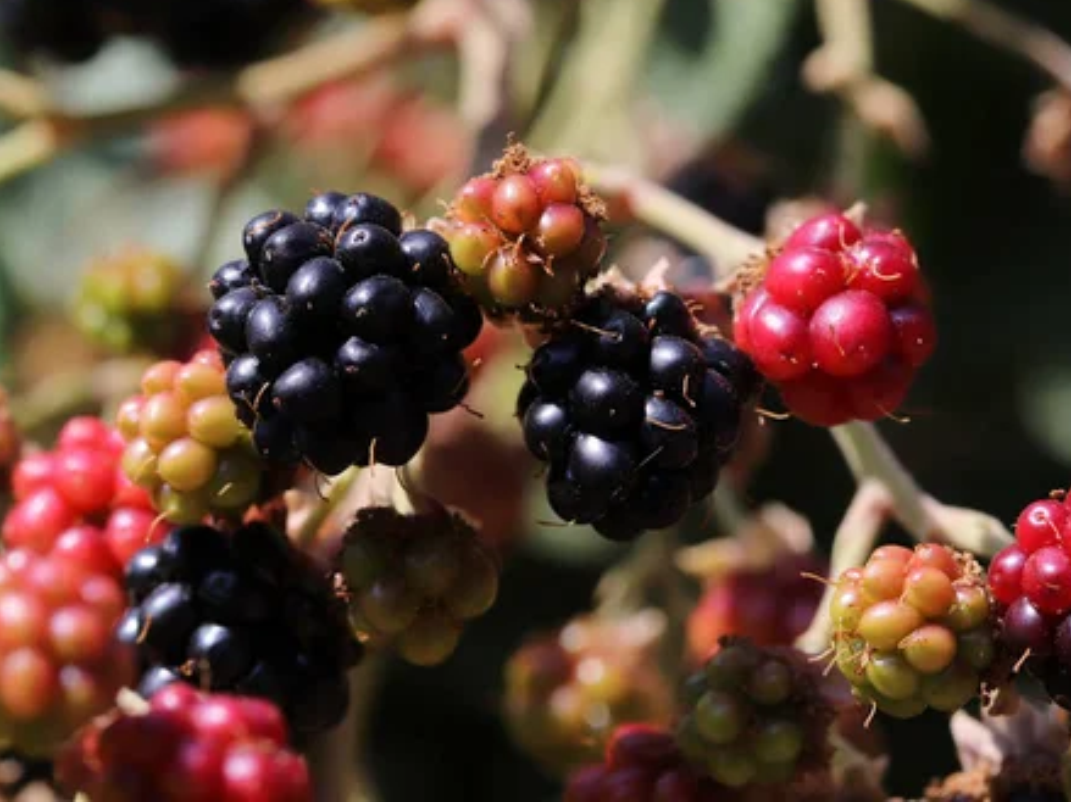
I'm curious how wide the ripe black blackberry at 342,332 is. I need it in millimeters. 17
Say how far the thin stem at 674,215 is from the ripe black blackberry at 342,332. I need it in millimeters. 40
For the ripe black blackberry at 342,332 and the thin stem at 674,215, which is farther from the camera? thin stem
